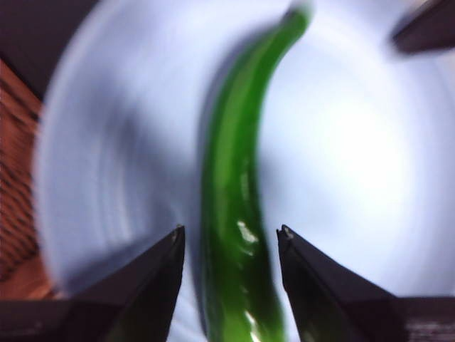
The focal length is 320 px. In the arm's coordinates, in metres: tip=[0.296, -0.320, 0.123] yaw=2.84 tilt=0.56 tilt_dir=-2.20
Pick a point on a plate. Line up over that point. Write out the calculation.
Plate: pixel (357, 140)
Spot straight below the gripper: (225, 235)
Error right in the picture ≈ 0.084 m
Error up in the picture ≈ 0.053 m
Picture right, in the arm's axes = (cos(yaw), sin(yaw)) = (cos(2.84), sin(2.84)) = (-0.955, 0.297)
Picture up, in the arm's axes = (-sin(yaw), cos(yaw)) = (-0.297, -0.955)
Move = error right × picture right + error up × picture up = 0.084 × (-0.955, 0.297) + 0.053 × (-0.297, -0.955) = (-0.096, -0.026) m
Goal = tip + move = (0.296, -0.320) + (-0.096, -0.026) = (0.200, -0.346) m
Length of the move = √((-0.096)² + (-0.026)²) = 0.099 m
Lined up already (within 0.02 m)? 0.099 ≥ 0.02, so no
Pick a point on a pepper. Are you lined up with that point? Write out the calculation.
Pepper: pixel (240, 303)
Spot straight below the gripper: (225, 235)
Error right in the picture ≈ 0.007 m
Error up in the picture ≈ -0.030 m
Picture right, in the arm's axes = (cos(yaw), sin(yaw)) = (cos(2.84), sin(2.84)) = (-0.955, 0.297)
Picture up, in the arm's axes = (-sin(yaw), cos(yaw)) = (-0.297, -0.955)
Move = error right × picture right + error up × picture up = 0.007 × (-0.955, 0.297) + (-0.030) × (-0.297, -0.955) = (0.002, 0.031) m
Goal = tip + move = (0.296, -0.320) + (0.002, 0.031) = (0.298, -0.289) m
Length of the move = √(0.002² + 0.031²) = 0.031 m
Lined up (within 0.02 m)? 0.031 ≥ 0.02, so no
